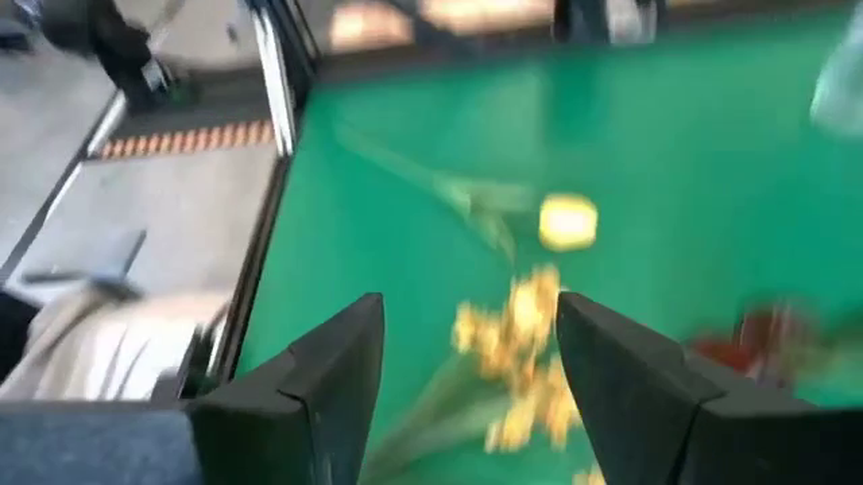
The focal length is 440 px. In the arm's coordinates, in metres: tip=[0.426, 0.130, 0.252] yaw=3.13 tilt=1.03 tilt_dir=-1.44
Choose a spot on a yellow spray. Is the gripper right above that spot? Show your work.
Yellow spray: pixel (519, 336)
Spot straight below the gripper: (521, 477)
Gap right in the picture ~ 0.011 m
Gap up in the picture ~ 0.086 m
Picture right, in the arm's axes = (cos(yaw), sin(yaw)) = (cos(3.13), sin(3.13)) = (-1.000, 0.012)
Picture up, in the arm's axes = (-sin(yaw), cos(yaw)) = (-0.012, -1.000)
Move = gap right * picture right + gap up * picture up = 0.011 * (-1.000, 0.012) + 0.086 * (-0.012, -1.000) = (-0.012, -0.086) m
Target = tip + move = (0.426, 0.130) + (-0.012, -0.086) = (0.414, 0.044) m
Distance to move = sqrt((-0.012)**2 + (-0.086)**2) = 0.087 m
Lined up (within 0.02 m)? 0.087 >= 0.02, so no
